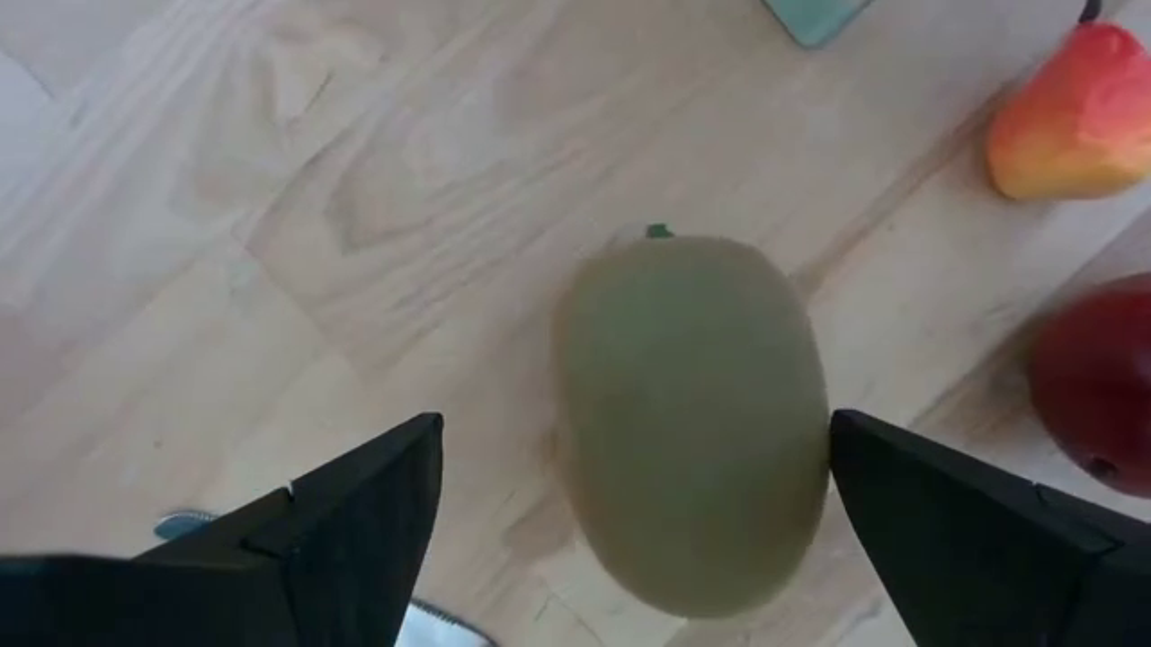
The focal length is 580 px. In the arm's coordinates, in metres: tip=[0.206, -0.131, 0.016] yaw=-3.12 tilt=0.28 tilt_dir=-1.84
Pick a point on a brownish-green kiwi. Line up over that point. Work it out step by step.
Brownish-green kiwi: at (693, 423)
Going straight down, the gripper lands at: (633, 430)
Error right in the picture ≈ 0.011 m
Error up in the picture ≈ 0.002 m
Picture right, in the arm's axes = (cos(yaw), sin(yaw)) = (cos(-3.12), sin(-3.12)) = (-1.000, -0.022)
Picture up, in the arm's axes = (-sin(yaw), cos(yaw)) = (0.022, -1.000)
Move = error right × picture right + error up × picture up = 0.011 × (-1.000, -0.022) + 0.002 × (0.022, -1.000) = (-0.011, -0.002) m
Target = tip + move = (0.206, -0.131) + (-0.011, -0.002) = (0.195, -0.133) m
Distance to move = √((-0.011)² + (-0.002)²) = 0.011 m
Already lined up (within 0.02 m)? 0.011 < 0.02, so yes
